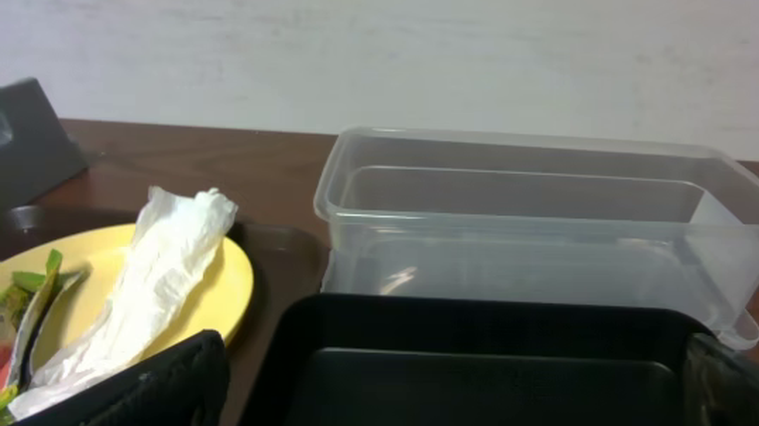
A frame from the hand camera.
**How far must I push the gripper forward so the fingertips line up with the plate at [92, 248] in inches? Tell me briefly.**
9.1 inches more.

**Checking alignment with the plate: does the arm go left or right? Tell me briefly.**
From what I can see, left.

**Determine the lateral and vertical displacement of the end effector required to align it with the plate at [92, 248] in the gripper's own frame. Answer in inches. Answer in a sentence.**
Go 10.9 inches left and 4.1 inches down.

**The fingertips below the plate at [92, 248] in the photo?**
Yes.

